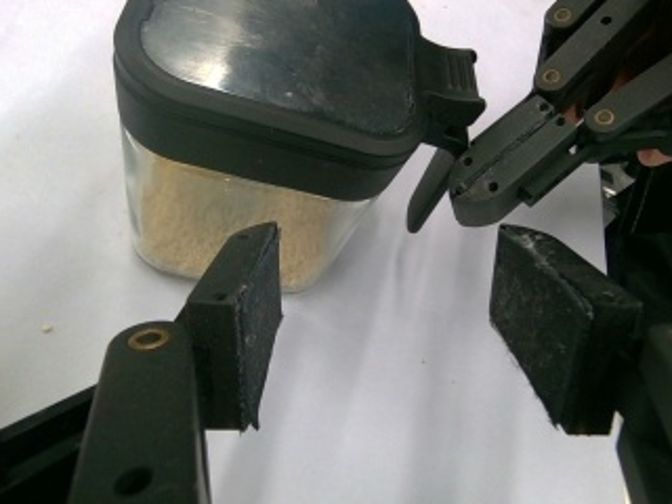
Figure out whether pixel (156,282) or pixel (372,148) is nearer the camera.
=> pixel (372,148)
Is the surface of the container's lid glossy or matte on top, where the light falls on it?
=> Glossy
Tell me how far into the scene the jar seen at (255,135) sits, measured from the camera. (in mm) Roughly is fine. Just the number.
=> 101
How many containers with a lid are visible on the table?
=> One container
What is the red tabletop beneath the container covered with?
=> The surface beneath the container is white, not red.
